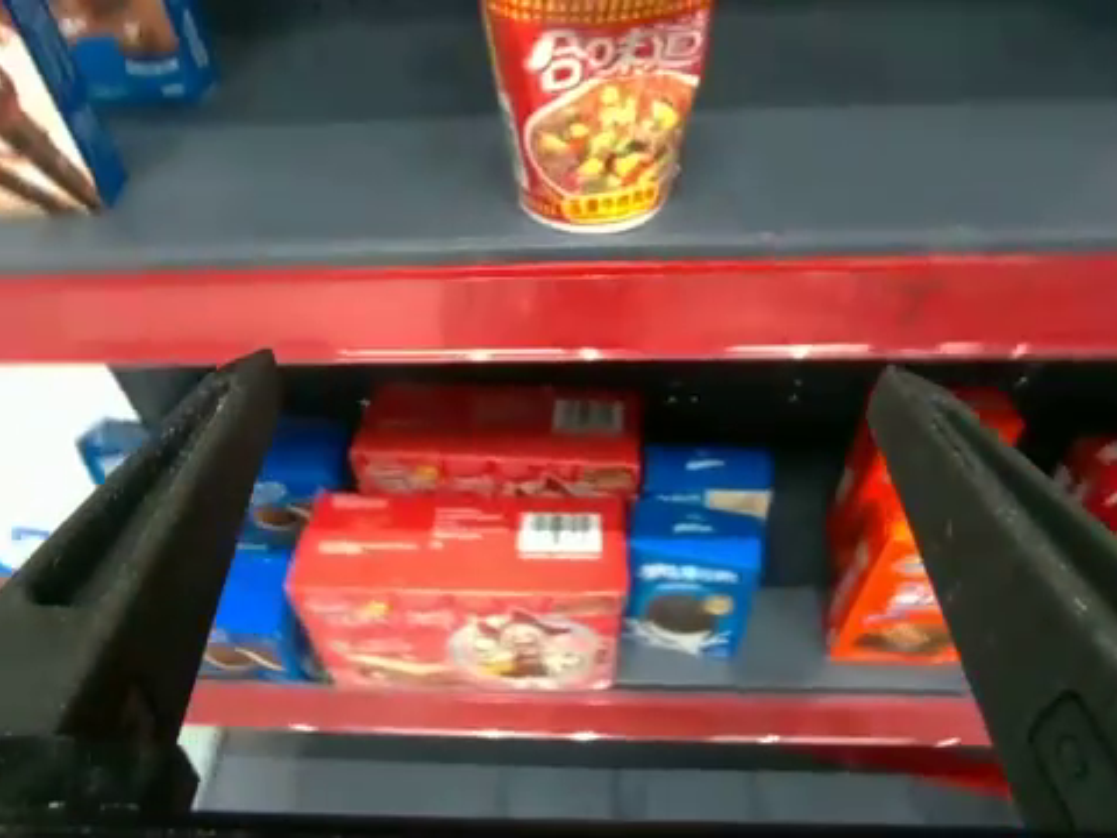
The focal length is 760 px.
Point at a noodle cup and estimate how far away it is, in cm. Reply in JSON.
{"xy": [599, 59], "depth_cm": 26.8}
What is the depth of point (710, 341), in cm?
32.1
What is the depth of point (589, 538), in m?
0.55
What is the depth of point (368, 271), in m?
0.32
